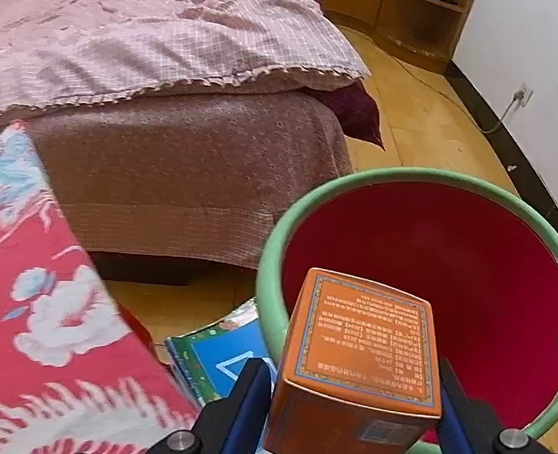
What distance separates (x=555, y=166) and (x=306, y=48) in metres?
1.036

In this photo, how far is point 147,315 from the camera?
77.4 cm

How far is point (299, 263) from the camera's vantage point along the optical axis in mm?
271

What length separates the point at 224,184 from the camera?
609 millimetres

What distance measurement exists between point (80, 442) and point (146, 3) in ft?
3.362

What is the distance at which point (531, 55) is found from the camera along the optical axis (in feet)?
3.873

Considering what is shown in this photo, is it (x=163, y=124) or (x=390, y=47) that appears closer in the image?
(x=163, y=124)

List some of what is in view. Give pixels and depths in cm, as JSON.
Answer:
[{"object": "orange box", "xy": [357, 381], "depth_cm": 9.0}]

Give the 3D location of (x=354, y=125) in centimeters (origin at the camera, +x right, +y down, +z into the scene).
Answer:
(12.7, -18.0, 64.1)

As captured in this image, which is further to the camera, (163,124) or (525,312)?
(163,124)

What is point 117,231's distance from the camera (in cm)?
67.4

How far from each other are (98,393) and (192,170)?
47.6 centimetres

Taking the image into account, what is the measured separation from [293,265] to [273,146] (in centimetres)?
35.2

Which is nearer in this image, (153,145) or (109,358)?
(109,358)

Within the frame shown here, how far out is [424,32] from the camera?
2058mm

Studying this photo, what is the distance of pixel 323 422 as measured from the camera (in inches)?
3.68

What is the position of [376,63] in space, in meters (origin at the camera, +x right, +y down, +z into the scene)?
(0.512, -0.944, 1.972)

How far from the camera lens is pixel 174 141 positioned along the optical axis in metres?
0.561
